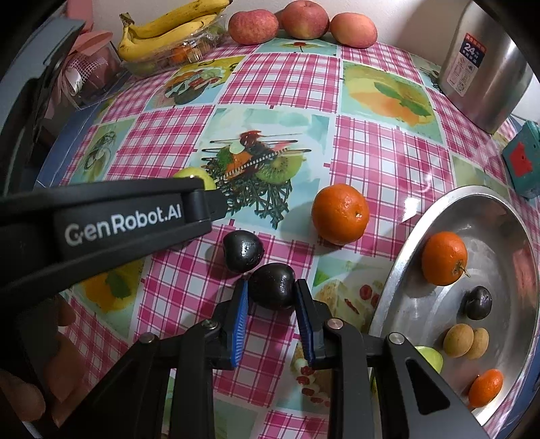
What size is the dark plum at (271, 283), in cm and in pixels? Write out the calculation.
True span ≈ 2.7 cm
Edges: (271, 262), (271, 309)
Span in pixels = 309 - 262 = 47 px
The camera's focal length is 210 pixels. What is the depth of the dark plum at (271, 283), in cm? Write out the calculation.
Depth = focal length * true span / span in pixels = 210 * 2.7 / 47 = 12.1 cm
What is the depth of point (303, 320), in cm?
8.4
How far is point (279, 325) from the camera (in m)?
0.124
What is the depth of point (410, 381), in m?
0.041
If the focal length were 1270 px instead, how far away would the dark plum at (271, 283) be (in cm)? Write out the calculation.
Depth = focal length * true span / span in pixels = 1270 * 2.7 / 47 = 73.0 cm
